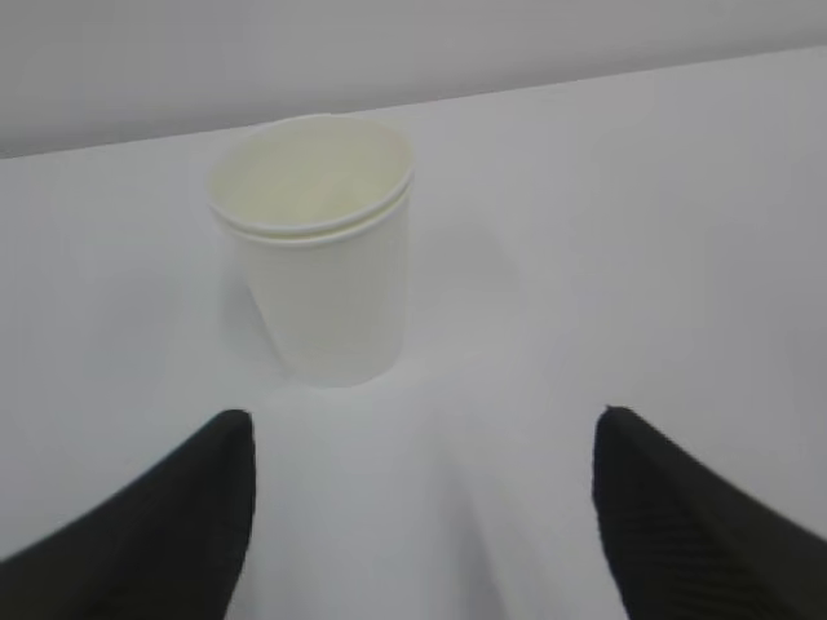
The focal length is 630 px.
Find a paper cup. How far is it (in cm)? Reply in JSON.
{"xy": [308, 194], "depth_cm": 24.6}
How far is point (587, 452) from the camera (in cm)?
22.2
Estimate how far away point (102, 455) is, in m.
0.231
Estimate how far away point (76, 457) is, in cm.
23.1
